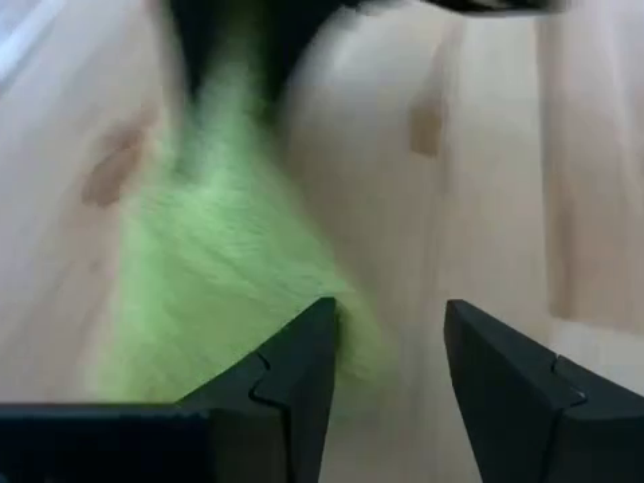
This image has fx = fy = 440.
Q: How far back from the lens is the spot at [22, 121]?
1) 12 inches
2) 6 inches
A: 2)
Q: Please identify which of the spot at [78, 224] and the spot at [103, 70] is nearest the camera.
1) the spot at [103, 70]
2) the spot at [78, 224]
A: 2)
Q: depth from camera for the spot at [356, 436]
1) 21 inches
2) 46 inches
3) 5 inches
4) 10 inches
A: 3)
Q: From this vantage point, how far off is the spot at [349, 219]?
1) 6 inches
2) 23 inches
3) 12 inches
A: 1)
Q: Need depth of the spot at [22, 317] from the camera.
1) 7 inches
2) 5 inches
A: 2)
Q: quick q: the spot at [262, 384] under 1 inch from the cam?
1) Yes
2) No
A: 2)
